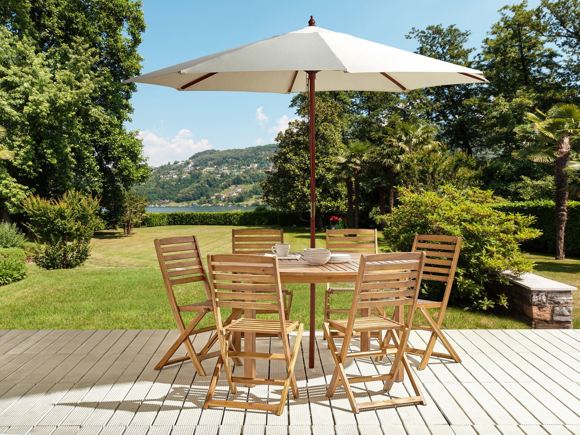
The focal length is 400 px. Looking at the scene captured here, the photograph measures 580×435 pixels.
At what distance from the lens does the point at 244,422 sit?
2281 millimetres

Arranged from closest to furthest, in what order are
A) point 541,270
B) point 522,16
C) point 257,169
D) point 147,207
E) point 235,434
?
point 235,434
point 541,270
point 522,16
point 147,207
point 257,169

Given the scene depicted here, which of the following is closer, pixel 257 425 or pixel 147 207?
pixel 257 425

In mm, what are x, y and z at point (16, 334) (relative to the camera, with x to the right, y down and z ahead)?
(-2629, 1124, 3826)

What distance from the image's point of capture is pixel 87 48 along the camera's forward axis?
16984 mm

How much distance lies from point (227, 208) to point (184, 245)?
103 feet

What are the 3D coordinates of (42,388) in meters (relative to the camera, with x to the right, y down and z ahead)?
(-1.67, 1.15, 2.68)

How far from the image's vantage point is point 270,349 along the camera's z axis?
134 inches

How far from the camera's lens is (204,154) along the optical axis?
5531cm

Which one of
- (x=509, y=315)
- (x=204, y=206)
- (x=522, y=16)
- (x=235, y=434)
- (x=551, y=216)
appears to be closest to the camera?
(x=235, y=434)

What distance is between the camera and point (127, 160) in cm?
1905

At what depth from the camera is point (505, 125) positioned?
21.4 m

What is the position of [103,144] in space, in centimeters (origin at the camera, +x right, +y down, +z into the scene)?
(-859, -336, 1830)

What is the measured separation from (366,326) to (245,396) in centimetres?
92

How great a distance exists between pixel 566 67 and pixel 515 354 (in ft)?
82.1

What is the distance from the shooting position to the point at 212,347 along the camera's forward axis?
3.48 m

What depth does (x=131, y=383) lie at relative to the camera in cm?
276

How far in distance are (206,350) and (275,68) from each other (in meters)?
2.13

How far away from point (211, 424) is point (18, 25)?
727 inches

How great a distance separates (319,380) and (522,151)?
42.6 feet

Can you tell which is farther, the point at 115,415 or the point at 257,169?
the point at 257,169

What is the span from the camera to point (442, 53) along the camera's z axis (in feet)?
87.9

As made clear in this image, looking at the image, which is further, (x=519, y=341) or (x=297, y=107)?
(x=297, y=107)
